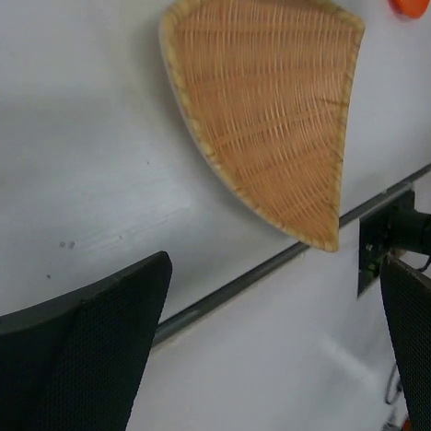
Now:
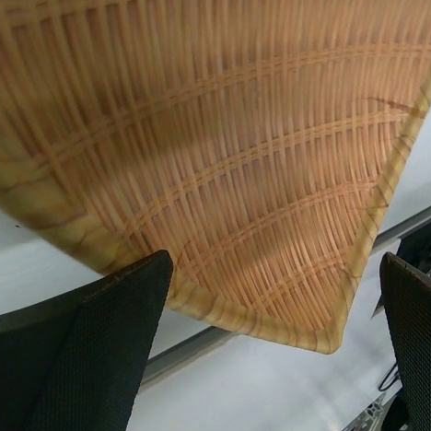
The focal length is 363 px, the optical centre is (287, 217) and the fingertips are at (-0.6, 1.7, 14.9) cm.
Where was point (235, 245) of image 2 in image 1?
[261, 181]
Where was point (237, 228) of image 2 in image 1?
[260, 170]
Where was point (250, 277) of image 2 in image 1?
[273, 200]
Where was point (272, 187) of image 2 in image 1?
[273, 150]
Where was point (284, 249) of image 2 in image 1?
[288, 189]
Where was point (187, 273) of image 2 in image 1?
[241, 186]
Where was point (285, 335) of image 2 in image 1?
[303, 236]
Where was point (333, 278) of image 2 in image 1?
[322, 208]
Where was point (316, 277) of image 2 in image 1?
[311, 208]
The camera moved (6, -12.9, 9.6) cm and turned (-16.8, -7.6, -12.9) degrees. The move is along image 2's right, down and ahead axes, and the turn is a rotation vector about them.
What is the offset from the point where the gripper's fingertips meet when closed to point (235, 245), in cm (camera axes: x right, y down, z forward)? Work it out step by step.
In image 1: (261, 181)
Lens distortion: small
Corrected for the turn = (261, 181) rotated by (16.8, 7.6, 12.9) degrees = (331, 68)
Shift in y = 68 − 245 = -177 px
Pixels from centre = 68 − 217 = -149 px
Depth = (focal length × move down − pixels from centre × move ahead) ÷ shift = (363 × (-12.9) − (-149) × 9.6) ÷ (-177) = (-4682.7 − (-1430.4)) ÷ (-177) = -3252.3 ÷ (-177) = 18.4 cm
Right of the camera = (x − centre x) × depth ÷ focal length = (235 − 287) × 18.4 ÷ 363 = -2.6 cm
Down from the camera = (y − centre y) × depth ÷ focal length = (245 − 217) × 18.4 ÷ 363 = 1.4 cm
From the fingertips = (right, down, depth) − fingertips = (-2.6, 1.4, 18.4) − (-0.6, 1.7, 14.9) = (-2.0, -0.3, 3.5) cm
Between the fingers? no
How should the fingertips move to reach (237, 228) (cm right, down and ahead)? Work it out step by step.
In image 1: (260, 170)
Lens distortion: small
Corrected for the turn = (260, 170) rotated by (16.8, 7.6, 12.9) degrees = (333, 55)
Shift in y = 55 − 228 = -173 px
Pixels from centre = 55 − 217 = -162 px
Depth = (focal length × move down − pixels from centre × move ahead) ÷ shift = (363 × (-12.9) − (-162) × 9.6) ÷ (-173) = (-4682.7 − (-1555.2)) ÷ (-173) = -3127.5 ÷ (-173) = 18.1 cm
Right of the camera = (x − centre x) × depth ÷ focal length = (237 − 287) × 18.1 ÷ 363 = -2.5 cm
Down from the camera = (y − centre y) × depth ÷ focal length = (228 − 217) × 18.1 ÷ 363 = 0.5 cm
From the fingertips = (right, down, depth) − fingertips = (-2.5, 0.5, 18.1) − (-0.6, 1.7, 14.9) = (-1.9, -1.2, 3.2) cm
Between the fingers? no
